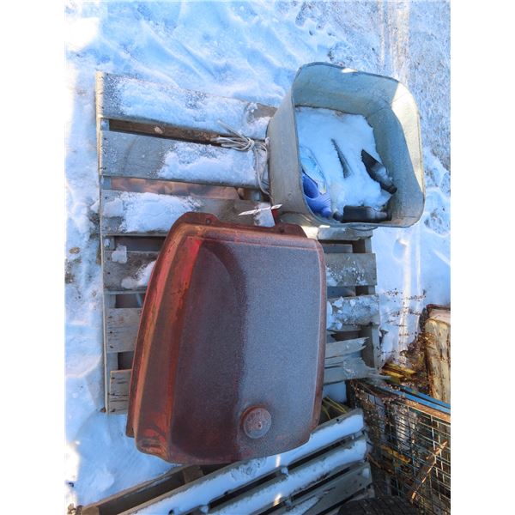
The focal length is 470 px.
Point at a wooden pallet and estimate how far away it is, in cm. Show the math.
Position in the image: (194, 186)
Edge pixels: (96, 104), (374, 372)
Size in the image = sqrt((374 - 96)^2 + (372 - 104)^2) = 386 px
Real size: about 139.4 cm
Depth = focal length * real size / size in the image = 470 * 139.4 / 386 = 169.7 cm
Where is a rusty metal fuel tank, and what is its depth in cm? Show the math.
Position in the image: (230, 343)
Edge pixels: (199, 463), (257, 227)
Size in the image = sqrt((257 - 199)^2 + (463 - 227)^2) = 243 px
Real size: about 70.8 cm
Depth = focal length * real size / size in the image = 470 * 70.8 / 243 = 136.9 cm
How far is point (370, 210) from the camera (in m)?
1.754
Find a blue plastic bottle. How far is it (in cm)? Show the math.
Position in the image: (314, 184)
Edge pixels: (302, 146), (325, 217)
Size in the image = sqrt((325 - 302)^2 + (217 - 146)^2) = 75 px
Real size: about 26.4 cm
Depth = focal length * real size / size in the image = 470 * 26.4 / 75 = 165.4 cm
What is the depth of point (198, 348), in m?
1.337
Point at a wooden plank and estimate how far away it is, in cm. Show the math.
Position in the image: (177, 106)
Edge pixels: (96, 93), (268, 120)
Size in the image = sqrt((268 - 96)^2 + (120 - 93)^2) = 174 px
Real size: about 62.2 cm
Depth = focal length * real size / size in the image = 470 * 62.2 / 174 = 168.0 cm
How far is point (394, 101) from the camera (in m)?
1.775
